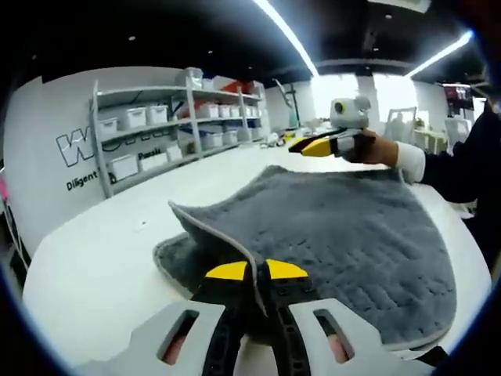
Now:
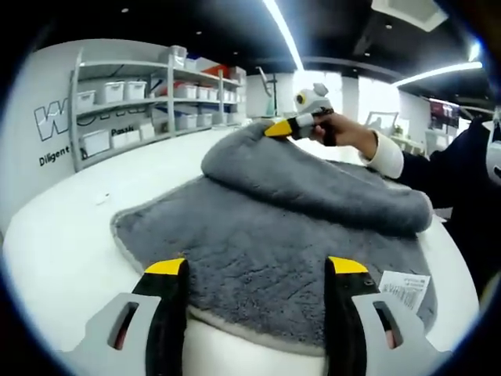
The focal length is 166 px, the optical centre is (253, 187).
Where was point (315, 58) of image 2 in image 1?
[327, 61]
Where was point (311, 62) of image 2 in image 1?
[324, 66]
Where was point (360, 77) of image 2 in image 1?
[374, 74]
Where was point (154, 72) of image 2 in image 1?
[174, 95]
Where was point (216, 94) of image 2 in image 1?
[238, 110]
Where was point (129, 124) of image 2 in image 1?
[155, 147]
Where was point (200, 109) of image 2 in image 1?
[224, 127]
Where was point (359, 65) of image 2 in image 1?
[371, 61]
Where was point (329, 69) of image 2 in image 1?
[344, 71]
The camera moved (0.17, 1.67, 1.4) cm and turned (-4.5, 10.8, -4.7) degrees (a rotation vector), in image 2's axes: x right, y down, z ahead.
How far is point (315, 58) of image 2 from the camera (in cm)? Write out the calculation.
Same point in image 1: (327, 61)
Lens distortion: too large to triangulate
Depth ≈ 368.9 cm
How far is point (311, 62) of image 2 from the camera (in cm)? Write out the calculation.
Same point in image 1: (324, 66)
Lens distortion: too large to triangulate
Depth ≈ 400.6 cm
